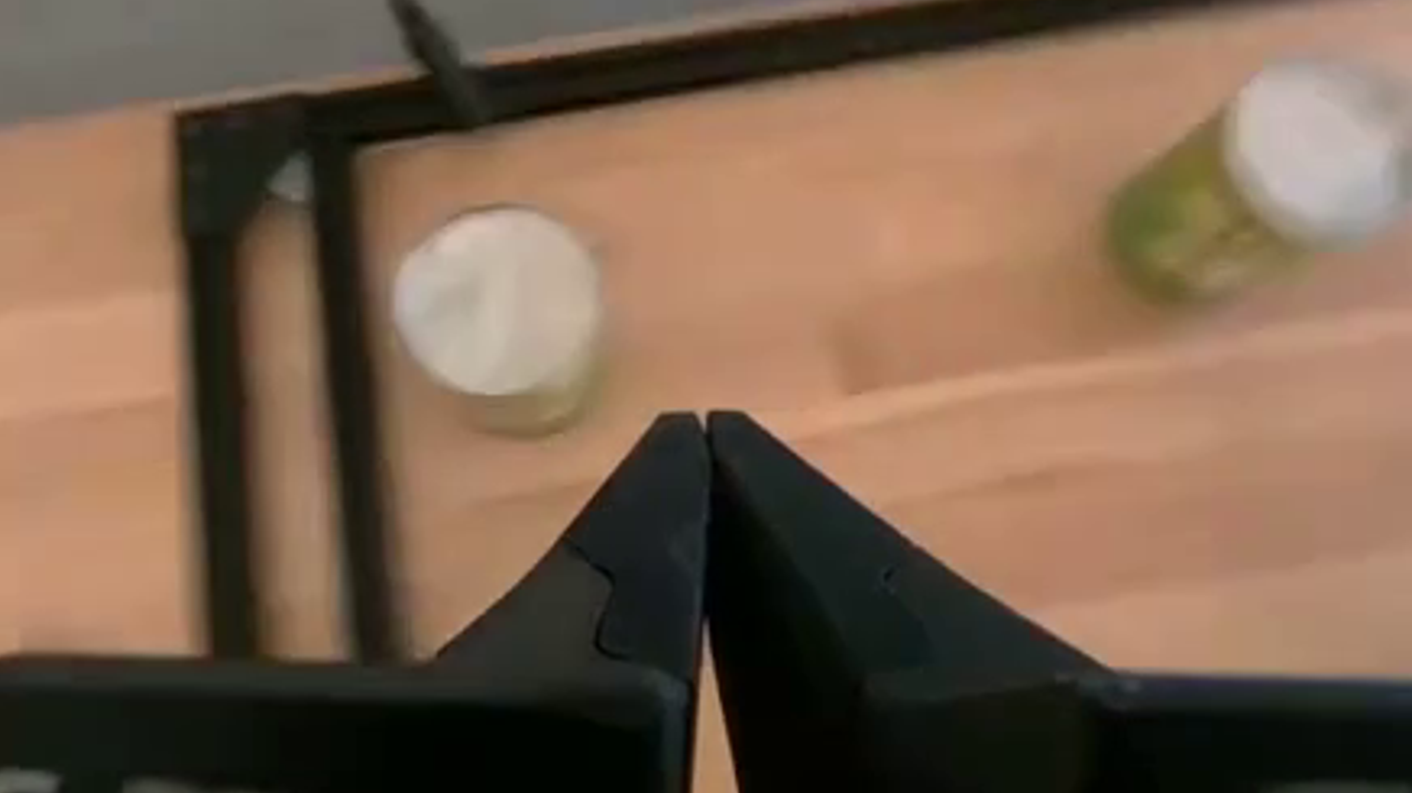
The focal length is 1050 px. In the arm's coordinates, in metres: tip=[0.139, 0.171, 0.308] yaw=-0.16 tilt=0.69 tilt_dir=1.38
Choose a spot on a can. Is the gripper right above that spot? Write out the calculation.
Can: pixel (1297, 169)
Going straight down, the gripper lands at: (607, 593)
Gap right in the image ≈ 0.228 m
Gap up in the image ≈ 0.131 m
Image right, in the arm's axes = (cos(yaw), sin(yaw)) = (cos(-0.16), sin(-0.16)) = (0.987, -0.159)
Image up, in the arm's axes = (-sin(yaw), cos(yaw)) = (0.159, 0.987)
Move = gap right × image right + gap up × image up = 0.228 × (0.987, -0.159) + 0.131 × (0.159, 0.987) = (0.246, 0.093) m
Goal = tip + move = (0.139, 0.171) + (0.246, 0.093) = (0.385, 0.264) m
Length of the move = √(0.246² + 0.093²) = 0.263 m
Lined up (within 0.02 m)? 0.263 ≥ 0.02, so no
